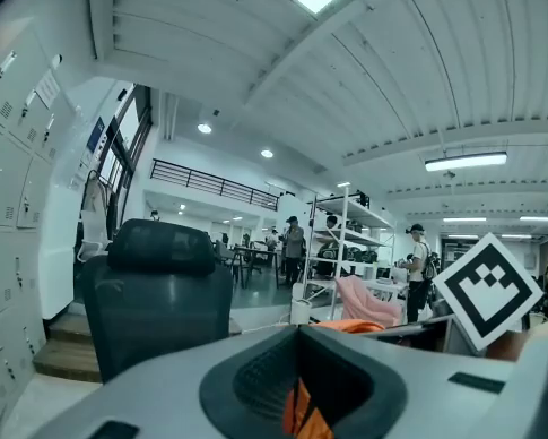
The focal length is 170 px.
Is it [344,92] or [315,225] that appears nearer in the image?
[344,92]

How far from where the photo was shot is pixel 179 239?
0.560 m

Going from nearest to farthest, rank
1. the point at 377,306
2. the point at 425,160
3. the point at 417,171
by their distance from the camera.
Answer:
1. the point at 377,306
2. the point at 425,160
3. the point at 417,171

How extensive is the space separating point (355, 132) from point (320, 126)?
0.522 metres

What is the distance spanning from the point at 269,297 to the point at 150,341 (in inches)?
91.08

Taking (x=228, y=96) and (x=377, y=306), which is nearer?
(x=377, y=306)

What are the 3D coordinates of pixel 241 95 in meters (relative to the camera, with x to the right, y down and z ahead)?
(-0.431, -1.528, 1.932)

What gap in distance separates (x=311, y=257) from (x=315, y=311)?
85.9 centimetres

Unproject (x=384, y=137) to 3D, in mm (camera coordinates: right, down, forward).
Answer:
(1577, -1266, 2134)

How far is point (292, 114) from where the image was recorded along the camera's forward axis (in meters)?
2.223

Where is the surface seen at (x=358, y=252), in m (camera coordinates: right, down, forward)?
(1.310, 0.500, 2.411)

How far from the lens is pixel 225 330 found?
0.555 m

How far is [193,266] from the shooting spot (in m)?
0.567

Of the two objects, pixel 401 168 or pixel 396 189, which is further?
pixel 396 189

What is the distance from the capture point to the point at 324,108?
77.54 inches

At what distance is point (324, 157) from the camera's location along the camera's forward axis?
2746 mm

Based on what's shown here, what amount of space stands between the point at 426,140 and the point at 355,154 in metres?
1.167

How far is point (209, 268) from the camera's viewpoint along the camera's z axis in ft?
1.956

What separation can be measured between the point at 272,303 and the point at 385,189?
3.622 metres

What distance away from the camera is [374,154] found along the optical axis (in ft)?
7.914

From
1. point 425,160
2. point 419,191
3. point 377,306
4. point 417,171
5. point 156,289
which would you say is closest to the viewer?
point 156,289

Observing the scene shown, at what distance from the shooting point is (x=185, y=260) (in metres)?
0.553

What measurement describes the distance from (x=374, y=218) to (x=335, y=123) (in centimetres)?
165.1
